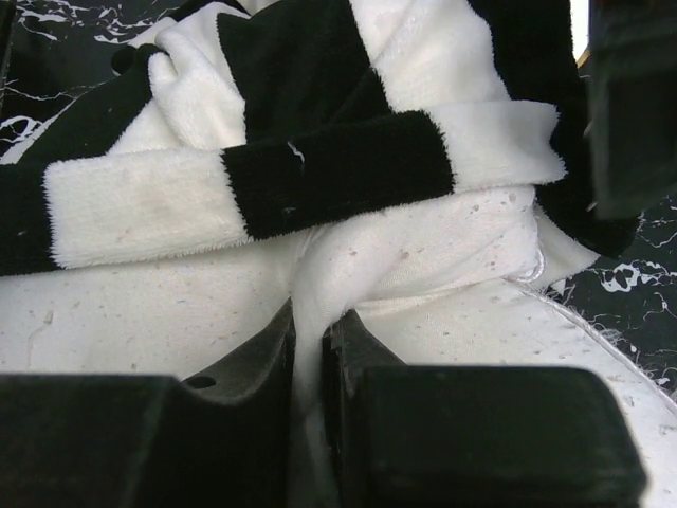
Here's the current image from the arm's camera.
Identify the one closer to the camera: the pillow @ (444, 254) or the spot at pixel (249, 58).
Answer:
The pillow @ (444, 254) is in front.
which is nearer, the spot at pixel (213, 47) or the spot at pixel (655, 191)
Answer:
Looks like the spot at pixel (655, 191).
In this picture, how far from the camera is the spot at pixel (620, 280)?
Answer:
369 mm, roughly.
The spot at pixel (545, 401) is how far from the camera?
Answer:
Around 33 mm.
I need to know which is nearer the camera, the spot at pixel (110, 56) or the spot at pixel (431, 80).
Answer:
The spot at pixel (431, 80) sits closer.
